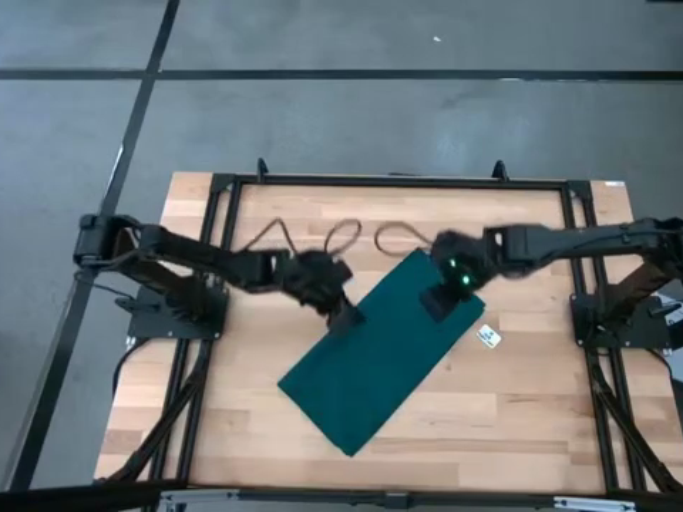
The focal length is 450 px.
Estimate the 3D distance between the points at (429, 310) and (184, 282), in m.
0.485
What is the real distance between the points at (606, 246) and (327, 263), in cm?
46.1
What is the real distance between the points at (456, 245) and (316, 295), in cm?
30.3
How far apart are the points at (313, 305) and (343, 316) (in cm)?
8.2
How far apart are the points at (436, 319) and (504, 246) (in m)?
0.180
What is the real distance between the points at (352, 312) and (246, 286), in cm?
19.5
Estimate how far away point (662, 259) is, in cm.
66.9
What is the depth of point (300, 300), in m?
0.879
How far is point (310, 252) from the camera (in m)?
0.809
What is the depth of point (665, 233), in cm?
71.3
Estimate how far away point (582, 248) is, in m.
0.684
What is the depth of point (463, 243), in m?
0.726
